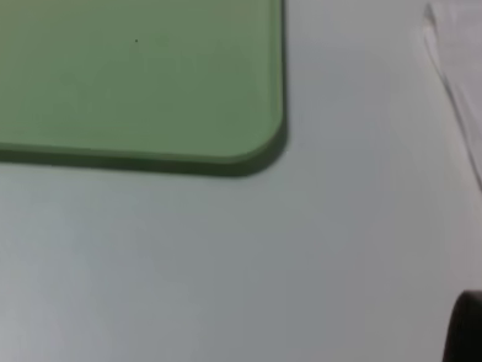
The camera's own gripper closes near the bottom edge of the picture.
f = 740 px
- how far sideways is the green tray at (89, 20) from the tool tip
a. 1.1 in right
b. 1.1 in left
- b
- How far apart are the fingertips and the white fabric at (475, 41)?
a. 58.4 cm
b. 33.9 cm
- b
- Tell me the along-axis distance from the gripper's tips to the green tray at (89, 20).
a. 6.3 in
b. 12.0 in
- b
